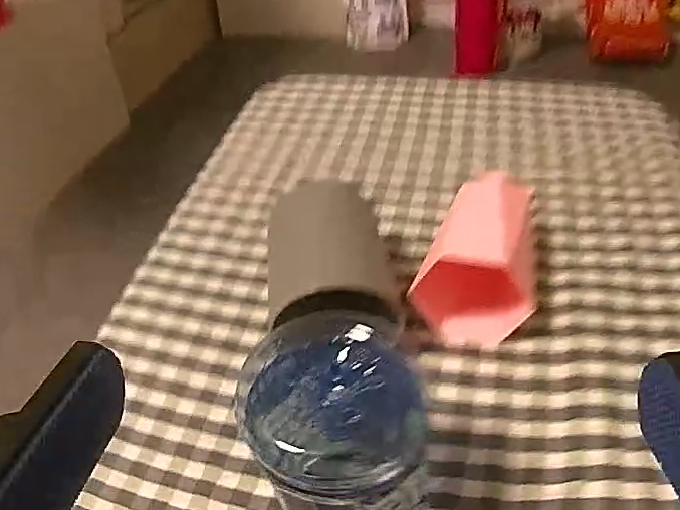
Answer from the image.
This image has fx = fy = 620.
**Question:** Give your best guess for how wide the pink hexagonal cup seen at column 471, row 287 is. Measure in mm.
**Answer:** Something like 61 millimetres.

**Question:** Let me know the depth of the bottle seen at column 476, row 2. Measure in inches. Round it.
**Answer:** 61 inches, roughly.

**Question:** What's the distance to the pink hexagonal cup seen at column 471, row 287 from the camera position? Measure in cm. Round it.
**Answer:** The camera is 35 centimetres from the pink hexagonal cup seen at column 471, row 287.

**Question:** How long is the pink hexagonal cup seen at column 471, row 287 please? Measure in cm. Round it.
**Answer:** I'd guess 11 centimetres.

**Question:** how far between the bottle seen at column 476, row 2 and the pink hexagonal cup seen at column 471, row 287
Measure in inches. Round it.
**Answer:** That's roughly 52 inches.

